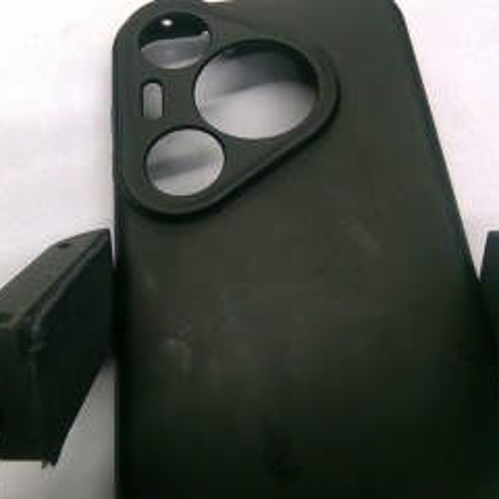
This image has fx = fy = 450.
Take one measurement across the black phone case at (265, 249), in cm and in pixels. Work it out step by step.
True size ≈ 6.8 cm
Endpoints: (116, 251), (465, 248)
Apparent size = √((465 − 116)² + (251 − 248)²) = 349 px
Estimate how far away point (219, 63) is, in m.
0.12
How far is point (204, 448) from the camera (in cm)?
7.7
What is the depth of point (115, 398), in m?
0.08
